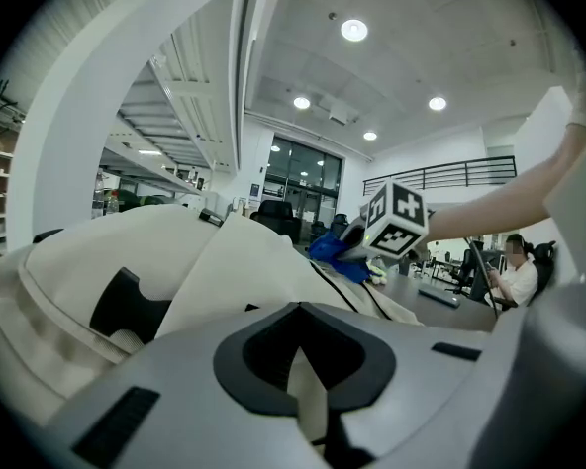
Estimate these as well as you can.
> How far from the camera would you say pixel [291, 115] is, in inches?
approximately 191.7 in
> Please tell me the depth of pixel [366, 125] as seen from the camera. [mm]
approximately 4814 mm
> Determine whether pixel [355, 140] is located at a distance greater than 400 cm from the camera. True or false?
true
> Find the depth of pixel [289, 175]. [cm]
approximately 578.6 cm
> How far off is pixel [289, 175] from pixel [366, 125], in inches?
approximately 151.5 in
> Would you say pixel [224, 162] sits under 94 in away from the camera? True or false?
false
